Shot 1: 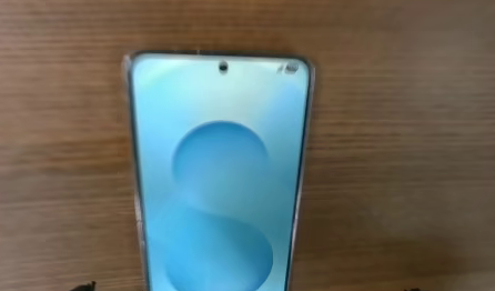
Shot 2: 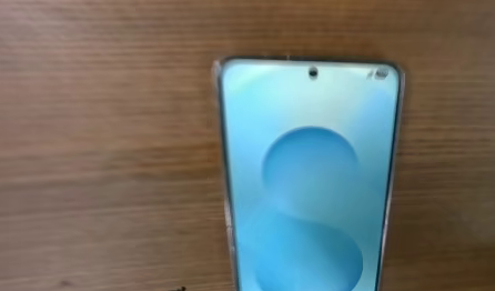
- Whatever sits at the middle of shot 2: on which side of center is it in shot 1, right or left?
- Left
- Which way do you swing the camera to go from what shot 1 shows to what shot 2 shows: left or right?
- Left
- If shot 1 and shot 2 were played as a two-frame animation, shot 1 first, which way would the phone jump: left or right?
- Right
